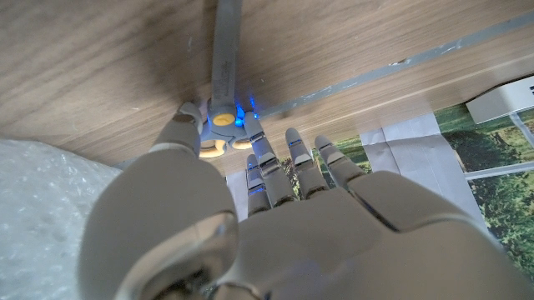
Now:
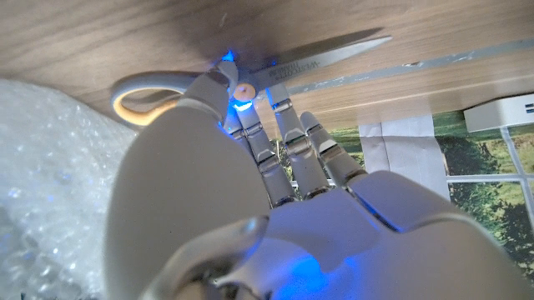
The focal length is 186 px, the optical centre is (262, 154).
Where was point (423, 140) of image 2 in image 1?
[430, 139]
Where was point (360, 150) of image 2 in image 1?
[366, 159]
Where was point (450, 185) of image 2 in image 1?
[470, 182]
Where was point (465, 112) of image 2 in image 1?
[468, 104]
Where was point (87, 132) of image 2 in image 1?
[74, 180]
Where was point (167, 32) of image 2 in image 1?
[135, 65]
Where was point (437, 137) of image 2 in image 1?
[444, 134]
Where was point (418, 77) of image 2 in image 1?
[409, 74]
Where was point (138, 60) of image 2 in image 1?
[114, 99]
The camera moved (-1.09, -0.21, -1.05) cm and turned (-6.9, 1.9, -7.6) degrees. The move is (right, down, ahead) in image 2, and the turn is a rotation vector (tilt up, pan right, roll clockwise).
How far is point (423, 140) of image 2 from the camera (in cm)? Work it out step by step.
Match in image 1: (430, 139)
Lens distortion: small
Without the rotation = (430, 139) rotated by (6.9, -1.9, 7.6) degrees = (423, 139)
Parallax in y = 139 - 140 = -1 px, too small to triangulate
Depth ≈ 40.9 cm
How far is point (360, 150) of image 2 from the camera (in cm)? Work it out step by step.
Match in image 1: (366, 159)
Lens distortion: small
Without the rotation = (366, 159) rotated by (6.9, -1.9, 7.6) degrees = (358, 150)
Parallax in x = 358 - 360 = -2 px, too small to triangulate
Depth ≈ 42.5 cm
